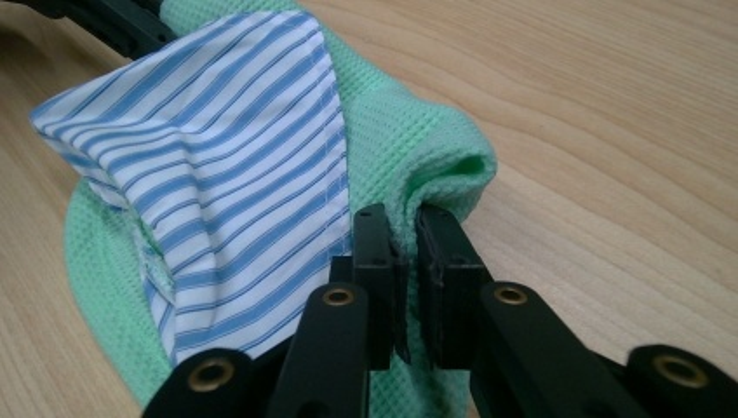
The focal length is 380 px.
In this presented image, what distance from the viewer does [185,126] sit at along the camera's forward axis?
0.452ft

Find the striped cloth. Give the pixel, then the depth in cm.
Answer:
[227,147], 13.7 cm

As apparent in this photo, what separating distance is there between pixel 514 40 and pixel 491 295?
154 mm

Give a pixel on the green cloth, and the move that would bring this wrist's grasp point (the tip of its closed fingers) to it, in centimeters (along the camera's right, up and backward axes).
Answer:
[418, 166], offset (0.3, 1.7, 2.0)

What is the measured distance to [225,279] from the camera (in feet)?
0.346

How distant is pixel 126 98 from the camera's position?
5.06 inches

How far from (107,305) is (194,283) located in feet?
0.117

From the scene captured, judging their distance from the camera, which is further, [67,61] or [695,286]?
[67,61]

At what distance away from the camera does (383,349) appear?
2.96 inches

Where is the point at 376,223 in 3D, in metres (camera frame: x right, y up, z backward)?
(0.002, -0.004, -0.090)

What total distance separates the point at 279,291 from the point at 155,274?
3.5 centimetres

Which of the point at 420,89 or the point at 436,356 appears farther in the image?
the point at 420,89

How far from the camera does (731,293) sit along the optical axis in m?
0.119

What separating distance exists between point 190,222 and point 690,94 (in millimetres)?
198

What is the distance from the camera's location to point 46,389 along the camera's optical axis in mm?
120

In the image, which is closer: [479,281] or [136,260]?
[479,281]

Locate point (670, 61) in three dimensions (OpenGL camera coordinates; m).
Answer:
(0.134, 0.065, -0.166)

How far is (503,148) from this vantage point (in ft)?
0.495

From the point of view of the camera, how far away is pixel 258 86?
13.0 centimetres
